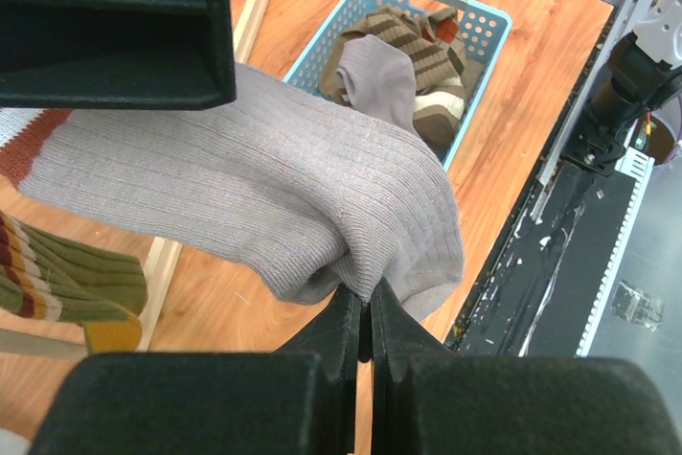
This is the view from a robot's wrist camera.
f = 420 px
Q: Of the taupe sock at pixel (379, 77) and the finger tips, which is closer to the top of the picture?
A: The taupe sock at pixel (379, 77)
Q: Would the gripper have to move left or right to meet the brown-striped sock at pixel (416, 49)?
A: Right
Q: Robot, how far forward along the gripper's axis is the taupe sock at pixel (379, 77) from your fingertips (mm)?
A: 362 mm
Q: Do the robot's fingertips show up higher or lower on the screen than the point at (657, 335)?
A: Higher
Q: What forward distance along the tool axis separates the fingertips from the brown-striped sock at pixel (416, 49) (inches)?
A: 16.2 in
